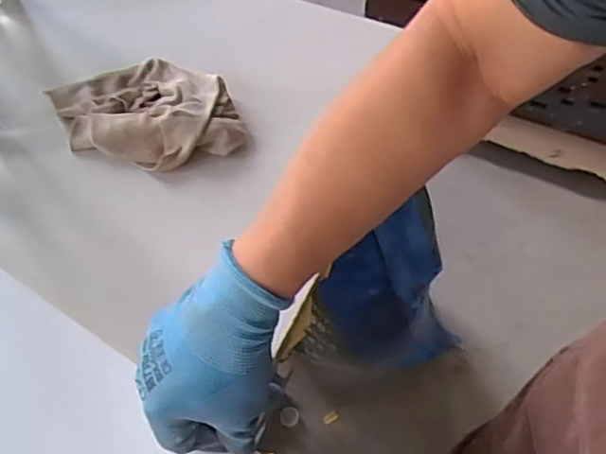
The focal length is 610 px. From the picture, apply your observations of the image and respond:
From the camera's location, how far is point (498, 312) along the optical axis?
57.82 inches

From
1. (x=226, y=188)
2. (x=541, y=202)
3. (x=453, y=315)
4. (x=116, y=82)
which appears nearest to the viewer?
(x=226, y=188)

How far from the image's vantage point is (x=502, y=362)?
1404 millimetres

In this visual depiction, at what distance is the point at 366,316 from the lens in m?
0.85

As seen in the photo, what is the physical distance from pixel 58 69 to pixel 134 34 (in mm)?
115

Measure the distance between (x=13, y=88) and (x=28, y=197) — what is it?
0.17 meters

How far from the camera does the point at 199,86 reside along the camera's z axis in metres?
0.66

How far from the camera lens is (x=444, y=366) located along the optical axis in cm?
138.9

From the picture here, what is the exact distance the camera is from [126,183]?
0.60 m

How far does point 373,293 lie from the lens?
0.81m

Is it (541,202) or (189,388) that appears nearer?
(189,388)

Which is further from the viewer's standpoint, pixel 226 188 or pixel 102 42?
pixel 102 42

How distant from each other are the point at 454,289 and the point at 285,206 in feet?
3.96

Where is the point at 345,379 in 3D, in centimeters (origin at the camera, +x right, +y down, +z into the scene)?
(9.3, 33.7, 134.2)

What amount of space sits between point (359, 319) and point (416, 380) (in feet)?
1.88

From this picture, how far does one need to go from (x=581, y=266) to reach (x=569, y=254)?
1.70 inches

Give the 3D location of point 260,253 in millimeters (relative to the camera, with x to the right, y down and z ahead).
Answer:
(-25, 15, 354)

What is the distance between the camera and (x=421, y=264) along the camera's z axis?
0.80 m

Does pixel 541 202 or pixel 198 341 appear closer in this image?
pixel 198 341

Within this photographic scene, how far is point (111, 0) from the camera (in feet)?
2.60

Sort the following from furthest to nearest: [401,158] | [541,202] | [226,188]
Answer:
[541,202] > [226,188] > [401,158]

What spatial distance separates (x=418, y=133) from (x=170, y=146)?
13.11 inches

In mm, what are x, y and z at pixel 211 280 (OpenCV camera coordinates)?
(-56, 32, 370)
